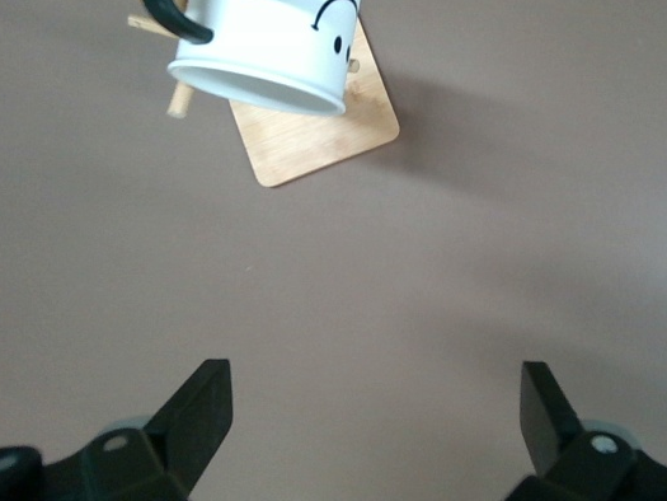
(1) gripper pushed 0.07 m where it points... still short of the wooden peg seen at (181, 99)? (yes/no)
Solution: yes
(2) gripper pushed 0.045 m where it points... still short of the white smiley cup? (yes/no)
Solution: yes
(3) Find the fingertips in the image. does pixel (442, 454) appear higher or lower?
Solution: lower
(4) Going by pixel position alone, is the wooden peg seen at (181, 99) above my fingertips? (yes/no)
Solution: yes
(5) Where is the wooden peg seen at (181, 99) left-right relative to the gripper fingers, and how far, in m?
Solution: 0.125 to the left
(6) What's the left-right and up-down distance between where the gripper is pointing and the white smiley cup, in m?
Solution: 0.056 to the left, 0.138 up
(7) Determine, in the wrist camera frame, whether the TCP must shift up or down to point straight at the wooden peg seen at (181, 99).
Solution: up
